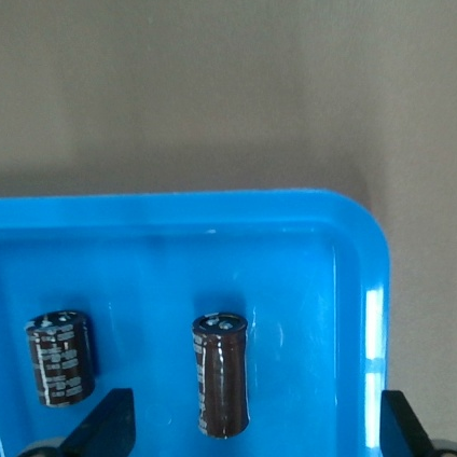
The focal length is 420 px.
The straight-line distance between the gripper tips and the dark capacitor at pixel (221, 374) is 49 millimeters.
